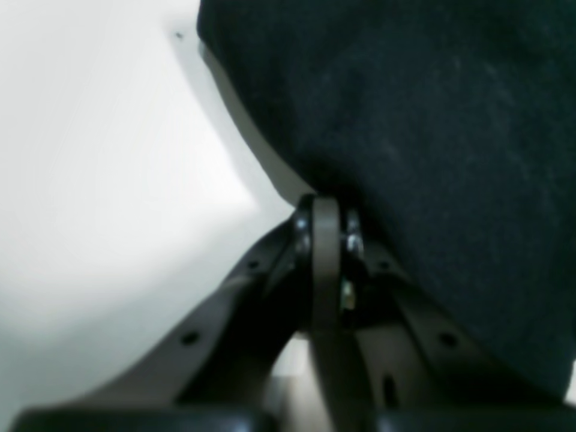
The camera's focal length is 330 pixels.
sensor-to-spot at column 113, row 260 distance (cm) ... 12.4
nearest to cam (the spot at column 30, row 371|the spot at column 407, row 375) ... spot at column 407, row 375
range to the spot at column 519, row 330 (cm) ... 11.7
